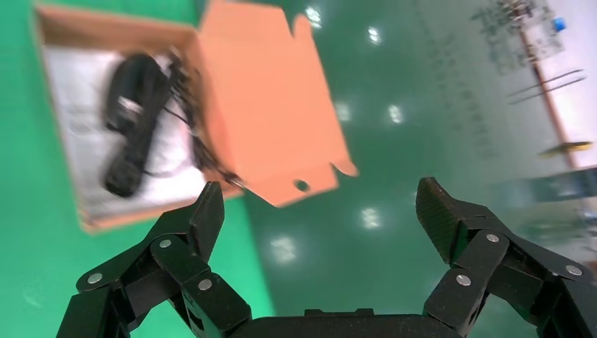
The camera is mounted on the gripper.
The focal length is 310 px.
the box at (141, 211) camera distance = 0.37m.
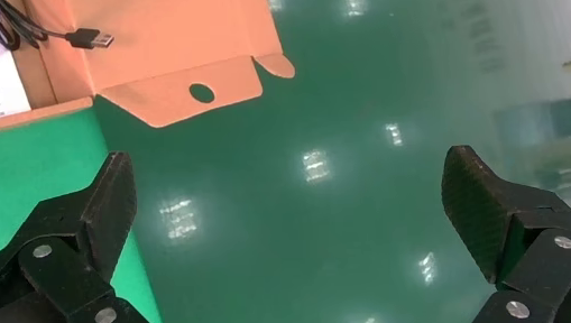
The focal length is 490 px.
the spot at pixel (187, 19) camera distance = 0.39m.
